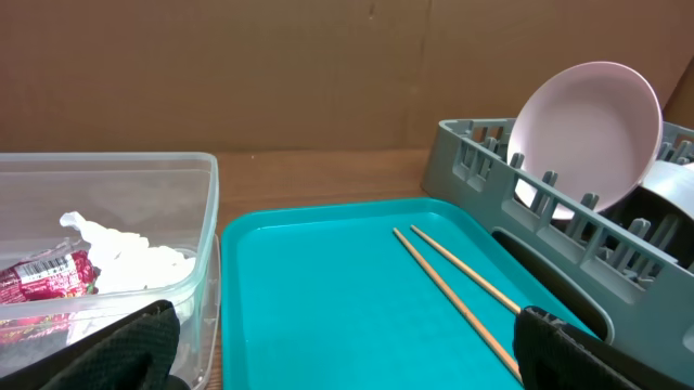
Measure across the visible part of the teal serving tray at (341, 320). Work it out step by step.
Actual span ≈ 30.7 cm
Edge pixels: (222, 295), (549, 292)
Span in the image = sqrt((549 - 222)^2 + (295 - 292)^2) = 327 px
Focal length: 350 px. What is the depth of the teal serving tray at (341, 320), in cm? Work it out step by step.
Depth = focal length * actual span / span in the image = 350 * 30.7 / 327 = 32.9 cm
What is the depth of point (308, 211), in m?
0.423
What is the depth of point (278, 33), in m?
0.521
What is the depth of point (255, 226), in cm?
39.9
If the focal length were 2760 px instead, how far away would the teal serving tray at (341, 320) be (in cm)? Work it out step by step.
Depth = focal length * actual span / span in the image = 2760 * 30.7 / 327 = 259.1 cm
